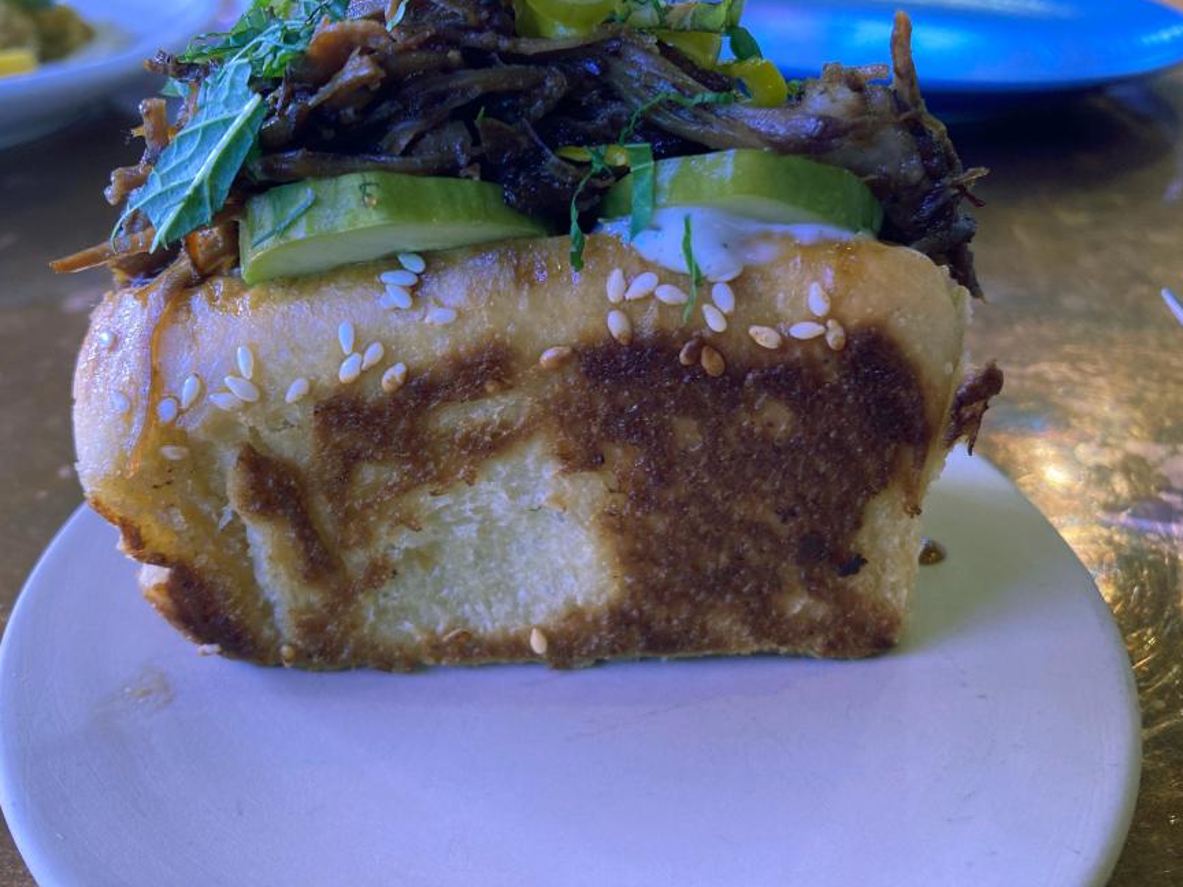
[request] What's the overall length of the golden brown bread?
[reply] 104 mm
[request] Need the cucumber slice near column 369, row 222's length.
[reply] 34 mm
[request] Distance from the cucumber slice near column 369, row 222 to the golden brown bread near column 526, row 455?
[reply] 37 mm
